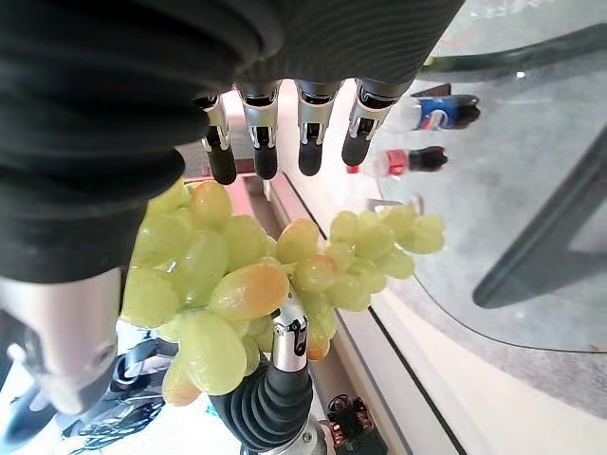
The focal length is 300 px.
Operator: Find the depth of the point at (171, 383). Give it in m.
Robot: Roughly 0.145 metres from the viewpoint.
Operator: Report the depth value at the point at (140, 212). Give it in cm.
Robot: The camera is 6.1 centimetres from the point at (140, 212).
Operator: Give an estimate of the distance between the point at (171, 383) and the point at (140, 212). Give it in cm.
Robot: Straight line: 11.6 centimetres.
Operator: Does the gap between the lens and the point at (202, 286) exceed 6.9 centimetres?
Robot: yes
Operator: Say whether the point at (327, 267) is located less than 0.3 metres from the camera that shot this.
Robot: yes
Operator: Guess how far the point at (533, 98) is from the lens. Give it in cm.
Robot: 47.6 centimetres or so.
